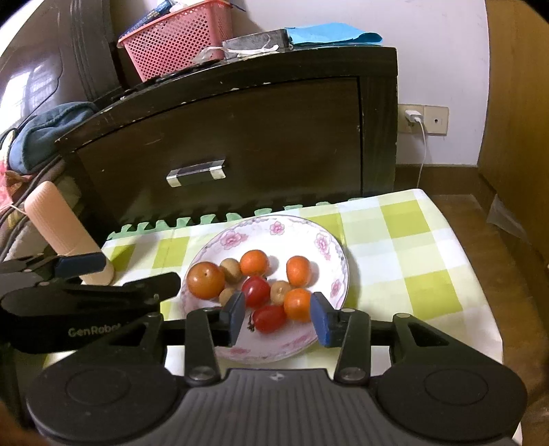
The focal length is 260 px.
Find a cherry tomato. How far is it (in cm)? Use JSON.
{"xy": [269, 318], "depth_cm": 23.5}
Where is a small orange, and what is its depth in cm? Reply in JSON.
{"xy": [297, 303], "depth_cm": 22.8}
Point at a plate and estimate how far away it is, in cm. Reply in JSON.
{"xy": [260, 221], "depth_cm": 32.4}
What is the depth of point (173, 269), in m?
0.34
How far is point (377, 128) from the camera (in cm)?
27.7
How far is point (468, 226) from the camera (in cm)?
63.8
